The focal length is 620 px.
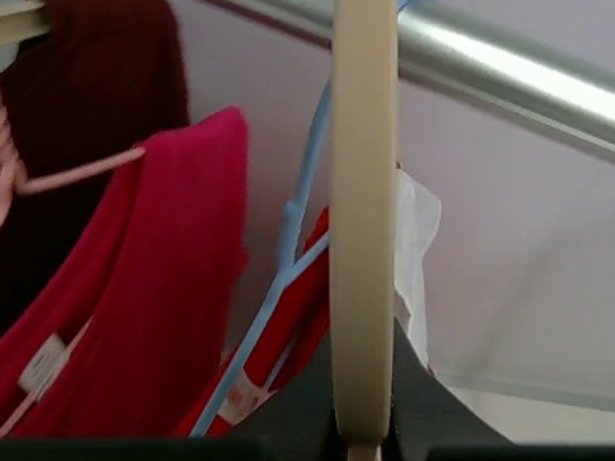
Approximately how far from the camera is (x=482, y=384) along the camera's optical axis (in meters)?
0.723

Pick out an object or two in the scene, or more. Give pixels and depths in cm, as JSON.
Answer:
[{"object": "pink shirt", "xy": [162, 283], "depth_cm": 35.1}]

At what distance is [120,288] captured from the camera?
31.4 cm

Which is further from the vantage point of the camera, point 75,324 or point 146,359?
point 146,359

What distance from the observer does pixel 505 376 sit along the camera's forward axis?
0.719m

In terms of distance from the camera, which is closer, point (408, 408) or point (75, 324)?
point (408, 408)

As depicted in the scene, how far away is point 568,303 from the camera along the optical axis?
61.6 cm

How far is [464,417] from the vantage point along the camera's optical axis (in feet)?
0.277

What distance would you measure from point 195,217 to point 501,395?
1.663 ft

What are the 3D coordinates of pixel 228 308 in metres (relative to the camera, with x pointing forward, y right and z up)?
(0.470, -0.058, -0.059)

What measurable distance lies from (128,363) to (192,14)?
234 mm

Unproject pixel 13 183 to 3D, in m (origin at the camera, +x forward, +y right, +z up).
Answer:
(0.204, -0.092, 0.014)

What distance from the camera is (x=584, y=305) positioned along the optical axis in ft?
2.015

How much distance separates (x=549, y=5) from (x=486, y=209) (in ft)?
0.611

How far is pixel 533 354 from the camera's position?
683 mm

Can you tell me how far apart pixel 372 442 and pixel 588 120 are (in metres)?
0.100

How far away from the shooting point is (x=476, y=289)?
611mm

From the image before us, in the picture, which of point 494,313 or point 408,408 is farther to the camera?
point 494,313
